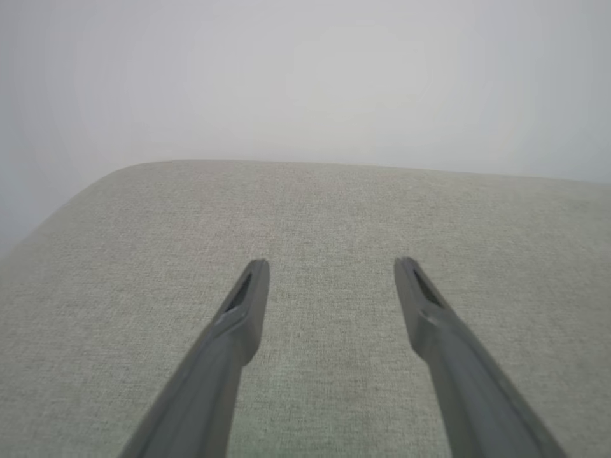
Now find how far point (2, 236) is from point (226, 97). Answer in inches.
It's about 24.8 inches.
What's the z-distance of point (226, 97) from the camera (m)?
Approximately 0.532 meters.
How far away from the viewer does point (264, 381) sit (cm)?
Approximately 17.8 centimeters.
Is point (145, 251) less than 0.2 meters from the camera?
no
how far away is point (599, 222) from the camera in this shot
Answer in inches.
Point (599, 222) sits about 11.0 inches away.
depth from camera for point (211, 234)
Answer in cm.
28.3 centimeters.
